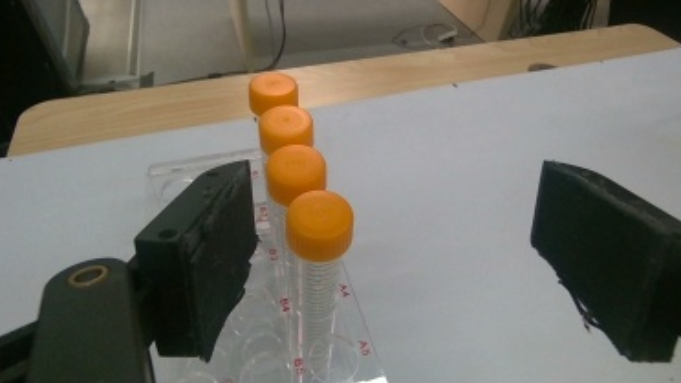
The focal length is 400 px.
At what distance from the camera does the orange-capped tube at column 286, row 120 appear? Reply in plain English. It's 151mm away.
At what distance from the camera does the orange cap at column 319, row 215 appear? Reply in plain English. It's 120mm away.
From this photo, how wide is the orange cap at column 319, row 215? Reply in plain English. 20mm
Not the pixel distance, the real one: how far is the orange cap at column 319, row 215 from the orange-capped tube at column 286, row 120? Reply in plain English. Estimated: 48mm.
